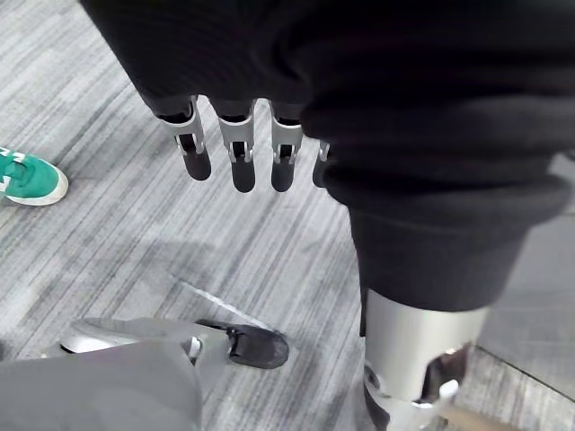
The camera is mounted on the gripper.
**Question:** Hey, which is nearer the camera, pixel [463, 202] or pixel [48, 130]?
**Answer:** pixel [463, 202]

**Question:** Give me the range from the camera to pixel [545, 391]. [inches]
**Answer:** 21

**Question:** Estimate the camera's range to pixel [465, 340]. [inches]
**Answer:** 3

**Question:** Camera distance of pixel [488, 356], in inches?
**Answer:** 22

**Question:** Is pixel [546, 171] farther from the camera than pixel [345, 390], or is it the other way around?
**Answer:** pixel [345, 390]

